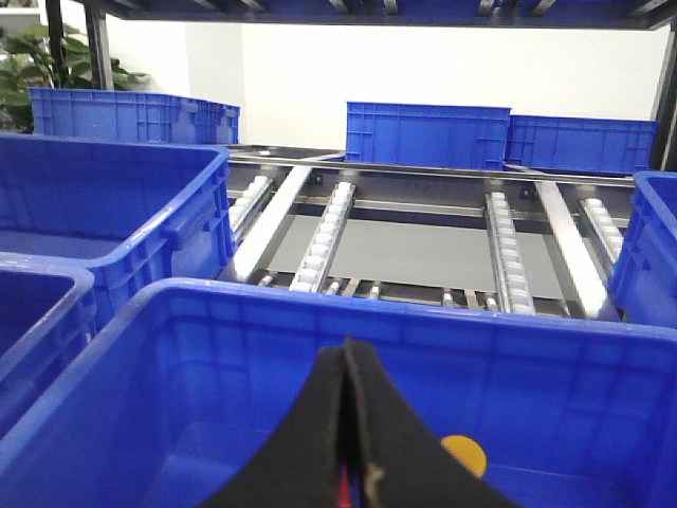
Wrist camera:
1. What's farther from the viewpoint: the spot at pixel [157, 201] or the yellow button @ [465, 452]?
the spot at pixel [157, 201]
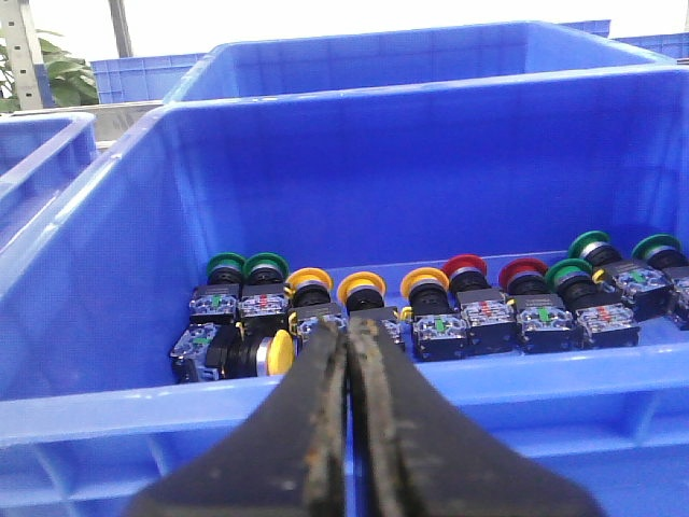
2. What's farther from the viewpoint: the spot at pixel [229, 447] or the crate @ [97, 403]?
the crate @ [97, 403]
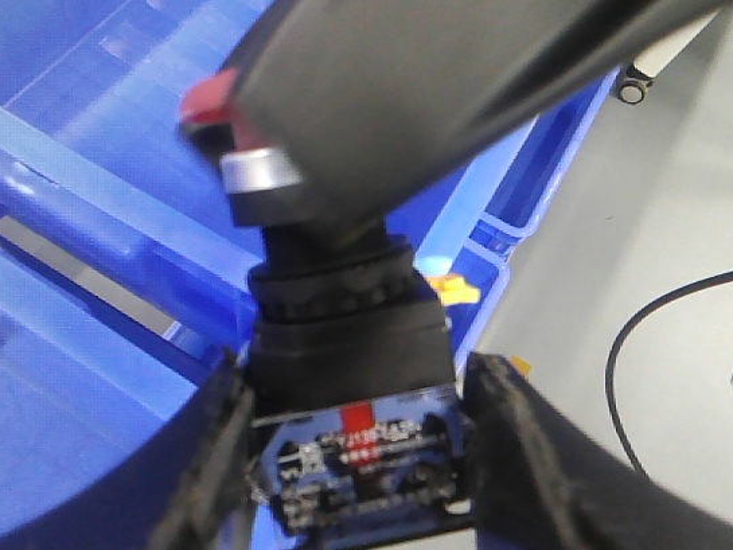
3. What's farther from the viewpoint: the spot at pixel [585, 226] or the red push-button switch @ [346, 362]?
the spot at pixel [585, 226]
